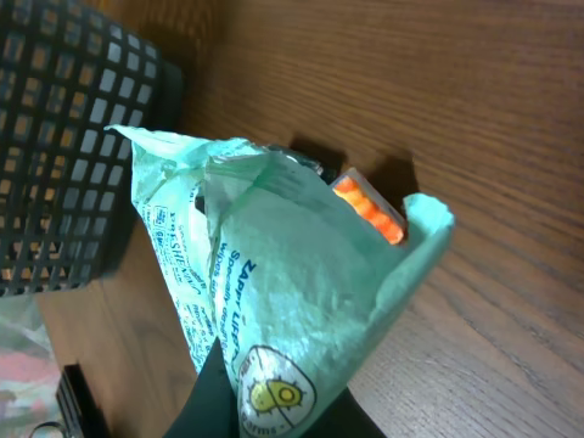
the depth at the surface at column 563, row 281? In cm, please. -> 20.8 cm
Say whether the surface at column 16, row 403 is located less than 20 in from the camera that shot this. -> no
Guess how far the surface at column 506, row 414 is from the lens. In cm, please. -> 21.7 cm
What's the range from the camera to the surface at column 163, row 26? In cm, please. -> 54.4 cm
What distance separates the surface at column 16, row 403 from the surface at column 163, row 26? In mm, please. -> 1012 mm
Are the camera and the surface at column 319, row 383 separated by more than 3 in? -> no
